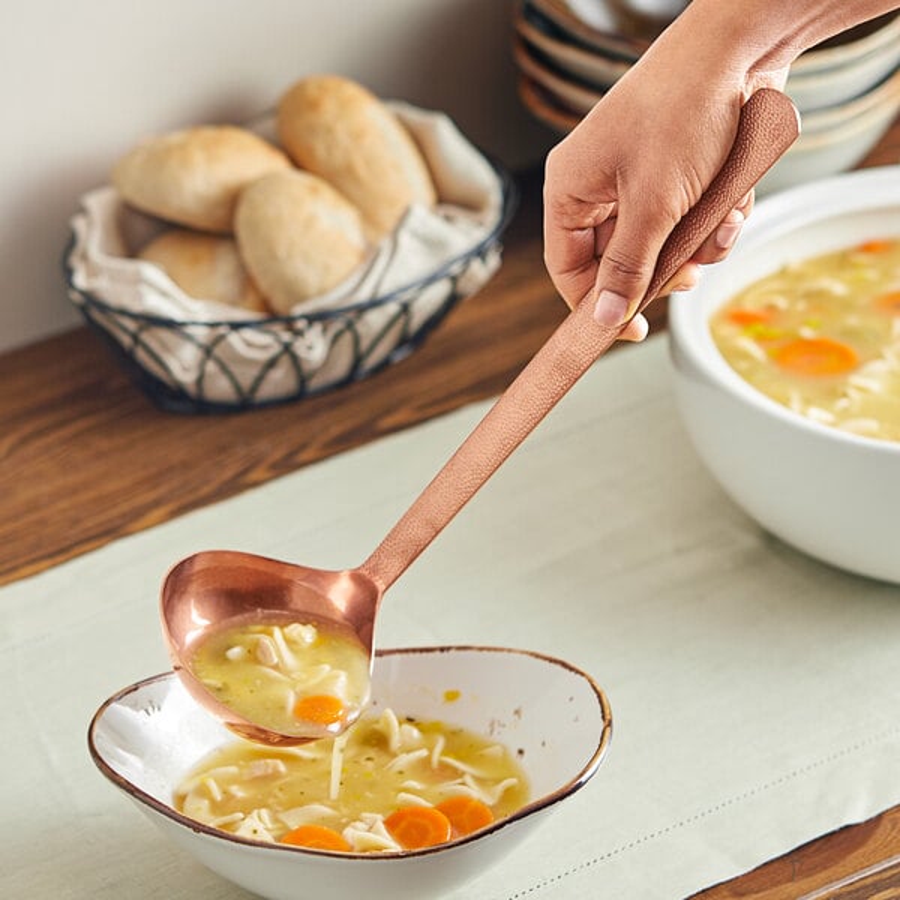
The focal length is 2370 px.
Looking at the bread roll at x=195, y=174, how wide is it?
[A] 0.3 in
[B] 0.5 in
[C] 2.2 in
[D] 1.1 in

C

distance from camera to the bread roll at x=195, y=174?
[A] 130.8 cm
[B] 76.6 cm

A

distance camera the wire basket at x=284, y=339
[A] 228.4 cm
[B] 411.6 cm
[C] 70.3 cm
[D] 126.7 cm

D

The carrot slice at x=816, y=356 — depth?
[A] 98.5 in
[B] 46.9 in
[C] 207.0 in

B

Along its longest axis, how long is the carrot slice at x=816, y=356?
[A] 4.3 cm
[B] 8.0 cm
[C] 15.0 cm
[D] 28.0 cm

A

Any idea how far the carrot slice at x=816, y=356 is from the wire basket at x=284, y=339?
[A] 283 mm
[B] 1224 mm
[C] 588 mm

A

